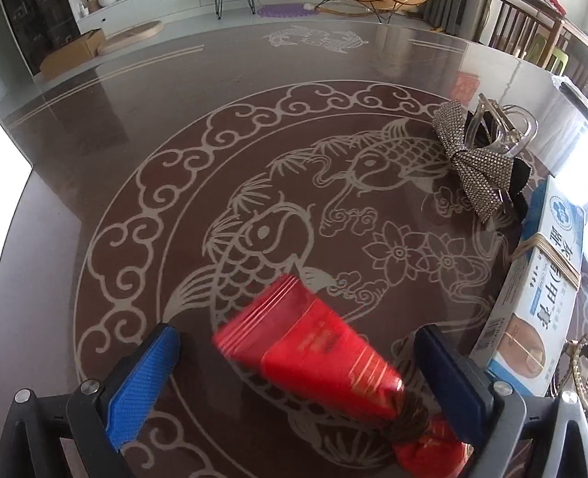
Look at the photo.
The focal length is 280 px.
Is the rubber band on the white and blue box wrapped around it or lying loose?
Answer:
The rubber band is wrapped around the box.
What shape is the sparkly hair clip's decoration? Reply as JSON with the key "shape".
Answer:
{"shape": "bow"}
What depth would a depth sensor at the camera report for the dark round table located at <119, 185>?
Answer:
15.7 centimetres
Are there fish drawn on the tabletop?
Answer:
Yes, there are.
Would you say the spot located at <325, 355> is behind the spot at pixel <318, 65>, depth-wise, from the camera's view? Yes or no?
Answer:
No
Who's closer to the camera, the spot at pixel <107, 88> or the rhinestone bow clip located at <470, 162>?
Answer:
The rhinestone bow clip located at <470, 162>
